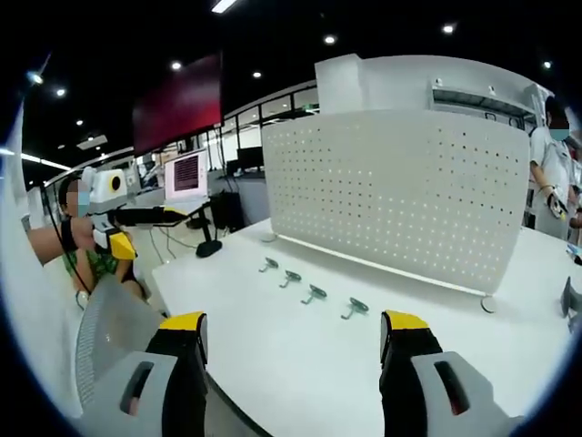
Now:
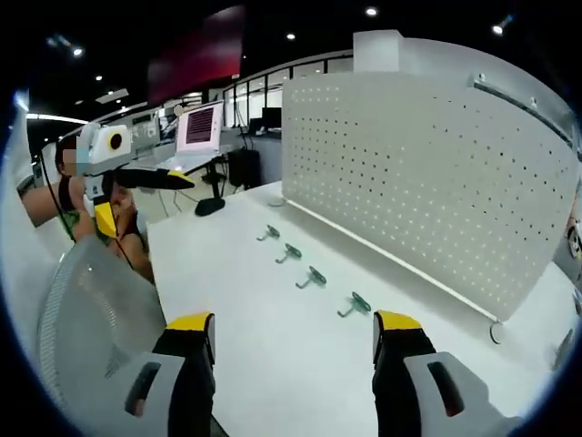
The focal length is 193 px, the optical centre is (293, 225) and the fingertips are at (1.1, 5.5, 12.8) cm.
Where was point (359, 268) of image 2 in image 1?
[356, 281]
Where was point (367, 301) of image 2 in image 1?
[365, 303]
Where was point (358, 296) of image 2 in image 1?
[356, 300]
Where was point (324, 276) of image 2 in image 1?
[324, 290]
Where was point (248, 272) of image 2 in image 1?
[257, 299]
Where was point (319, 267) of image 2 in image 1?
[318, 284]
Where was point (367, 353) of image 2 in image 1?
[374, 351]
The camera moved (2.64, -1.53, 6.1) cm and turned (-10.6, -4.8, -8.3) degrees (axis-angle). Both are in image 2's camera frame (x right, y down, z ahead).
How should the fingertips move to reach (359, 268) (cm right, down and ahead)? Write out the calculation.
Match in image 1: (356, 281)
Lens distortion: too large to triangulate
Depth: about 35.7 cm
Right of the camera: about 12.9 cm
Down from the camera: about 8.4 cm
From the fingertips = (right, down, depth) - fingertips = (12.9, 8.4, 35.7) - (1.1, 5.5, 12.8) = (11.8, 2.9, 22.9) cm
If I closed now, would that point be between the fingertips? no
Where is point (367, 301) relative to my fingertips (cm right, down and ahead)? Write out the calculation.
Match in image 1: (365, 303)
Lens distortion: too large to triangulate
Depth: about 28.8 cm
Right of the camera: about 12.4 cm
Down from the camera: about 12.7 cm
From the fingertips = (right, down, depth) - fingertips = (12.4, 12.7, 28.8) - (1.1, 5.5, 12.8) = (11.3, 7.2, 16.0) cm
If I closed now, would that point be between the fingertips? no
